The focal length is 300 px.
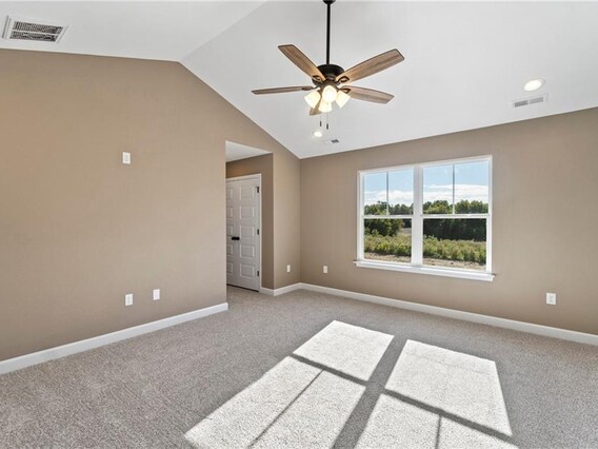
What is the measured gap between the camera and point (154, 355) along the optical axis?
9.50ft

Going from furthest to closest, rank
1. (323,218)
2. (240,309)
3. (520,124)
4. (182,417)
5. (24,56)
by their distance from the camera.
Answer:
(323,218) → (240,309) → (520,124) → (24,56) → (182,417)

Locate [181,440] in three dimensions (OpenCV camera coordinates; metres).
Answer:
(-0.72, 1.31, 1.80)

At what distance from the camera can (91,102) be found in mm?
3035

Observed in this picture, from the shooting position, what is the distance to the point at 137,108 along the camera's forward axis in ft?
11.1

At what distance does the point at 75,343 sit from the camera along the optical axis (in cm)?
292

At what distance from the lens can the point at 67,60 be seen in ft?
9.41

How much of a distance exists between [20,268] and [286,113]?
3.50 meters

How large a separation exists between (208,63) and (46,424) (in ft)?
12.2

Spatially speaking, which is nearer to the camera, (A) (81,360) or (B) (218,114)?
(A) (81,360)

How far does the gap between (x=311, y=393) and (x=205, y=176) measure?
117 inches

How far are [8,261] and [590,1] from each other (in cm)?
511

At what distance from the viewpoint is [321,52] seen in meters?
3.09

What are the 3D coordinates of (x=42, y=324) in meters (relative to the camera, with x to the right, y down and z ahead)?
(-2.41, 0.93, 2.75)

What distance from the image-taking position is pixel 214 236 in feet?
13.8

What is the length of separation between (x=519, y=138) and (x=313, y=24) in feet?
9.05

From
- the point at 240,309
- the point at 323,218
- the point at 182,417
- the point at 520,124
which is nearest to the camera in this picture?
the point at 182,417

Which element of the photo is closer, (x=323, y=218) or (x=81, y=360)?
(x=81, y=360)

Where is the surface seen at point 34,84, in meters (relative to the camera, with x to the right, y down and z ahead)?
(-2.43, -1.28, 2.68)

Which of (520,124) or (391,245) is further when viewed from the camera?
(391,245)

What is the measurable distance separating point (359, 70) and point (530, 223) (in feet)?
9.46

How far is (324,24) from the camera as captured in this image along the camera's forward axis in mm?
2782

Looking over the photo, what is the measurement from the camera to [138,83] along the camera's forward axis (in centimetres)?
338
